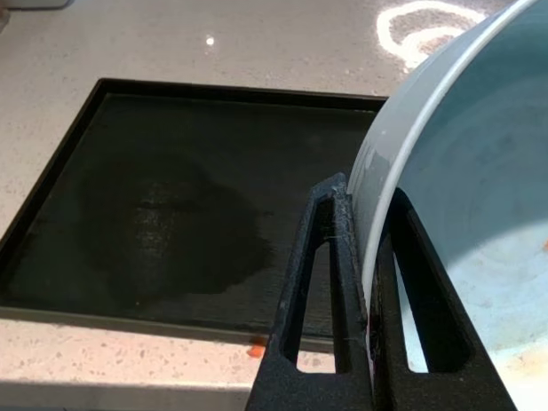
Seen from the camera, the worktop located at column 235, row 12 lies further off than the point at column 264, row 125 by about 15 cm.
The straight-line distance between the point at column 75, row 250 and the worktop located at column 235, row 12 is 36 cm.
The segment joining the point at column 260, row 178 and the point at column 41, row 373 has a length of 21 cm.
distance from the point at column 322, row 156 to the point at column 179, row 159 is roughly 12 cm
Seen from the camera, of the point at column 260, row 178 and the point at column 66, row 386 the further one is the point at column 260, row 178.
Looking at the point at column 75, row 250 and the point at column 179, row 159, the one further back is the point at column 179, row 159.
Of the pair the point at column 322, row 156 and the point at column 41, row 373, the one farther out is the point at column 322, row 156.
